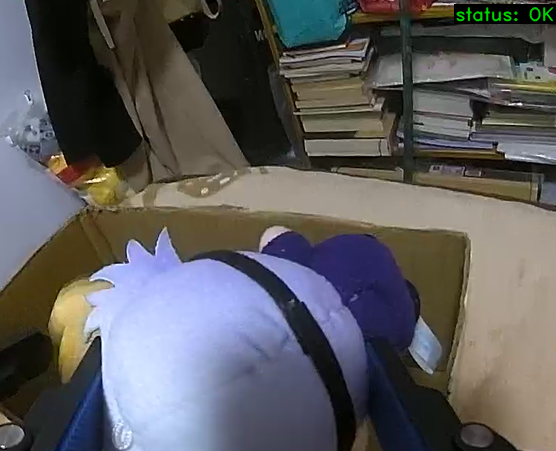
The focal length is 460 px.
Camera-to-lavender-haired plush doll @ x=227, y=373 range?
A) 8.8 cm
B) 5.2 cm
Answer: A
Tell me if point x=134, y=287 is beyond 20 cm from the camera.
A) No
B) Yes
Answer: A
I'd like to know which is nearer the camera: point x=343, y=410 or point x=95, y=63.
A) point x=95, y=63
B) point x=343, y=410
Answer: B
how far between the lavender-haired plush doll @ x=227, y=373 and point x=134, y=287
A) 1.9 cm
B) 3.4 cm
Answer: B
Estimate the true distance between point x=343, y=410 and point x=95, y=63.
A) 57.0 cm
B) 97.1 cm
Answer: B
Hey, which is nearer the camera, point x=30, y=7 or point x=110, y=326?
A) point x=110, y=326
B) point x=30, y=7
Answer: A
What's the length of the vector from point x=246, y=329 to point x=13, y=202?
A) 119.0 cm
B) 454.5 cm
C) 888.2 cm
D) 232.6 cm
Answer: A
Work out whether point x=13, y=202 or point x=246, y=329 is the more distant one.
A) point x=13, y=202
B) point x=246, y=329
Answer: A
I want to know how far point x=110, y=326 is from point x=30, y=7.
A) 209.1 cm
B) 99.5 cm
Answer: B
